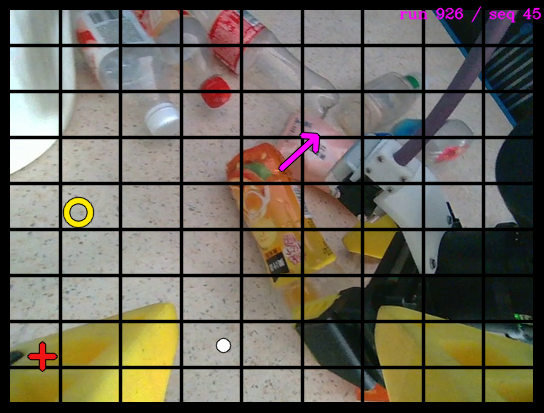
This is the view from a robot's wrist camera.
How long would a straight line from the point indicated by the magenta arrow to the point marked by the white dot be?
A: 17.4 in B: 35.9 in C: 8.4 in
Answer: C: 8.4 in
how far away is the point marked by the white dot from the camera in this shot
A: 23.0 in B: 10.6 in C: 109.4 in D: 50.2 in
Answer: B: 10.6 in
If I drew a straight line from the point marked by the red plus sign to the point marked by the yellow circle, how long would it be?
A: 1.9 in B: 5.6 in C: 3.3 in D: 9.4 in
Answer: D: 9.4 in
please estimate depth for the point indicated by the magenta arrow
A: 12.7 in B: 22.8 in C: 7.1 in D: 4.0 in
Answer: A: 12.7 in
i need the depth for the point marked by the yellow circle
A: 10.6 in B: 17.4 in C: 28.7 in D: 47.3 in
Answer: A: 10.6 in
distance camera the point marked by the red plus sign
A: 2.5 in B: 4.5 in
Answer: A: 2.5 in
